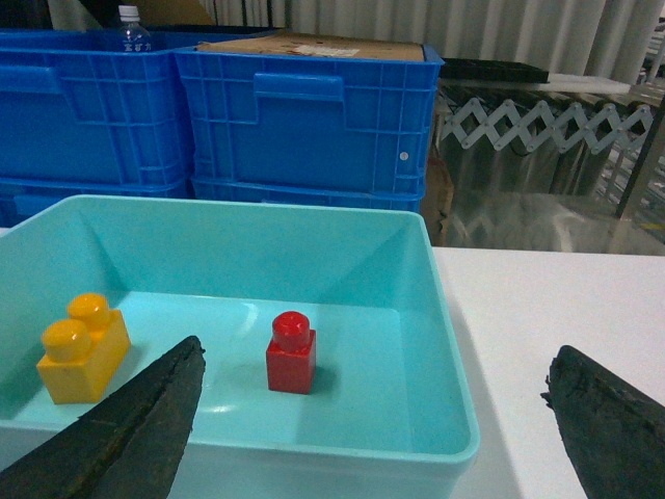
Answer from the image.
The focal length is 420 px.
Comparing how far the blue box at pixel (451, 417) and the yellow brick at pixel (81, 346) are from the camera, the farther is the yellow brick.
The camera is separated from pixel (489, 427) by 11 inches.
In camera coordinates, pixel (269, 437) has a depth of 11 inches.
The photo places pixel (328, 289) at a depth of 16 inches.
The straight-line distance between the blue box at pixel (451, 417) and pixel (328, 289) is 9 inches.
Straight-line distance, pixel (445, 480) to the yellow brick at pixel (81, 346): 9 inches.
Relative to the camera, pixel (587, 365) sits at a depth of 4 inches.
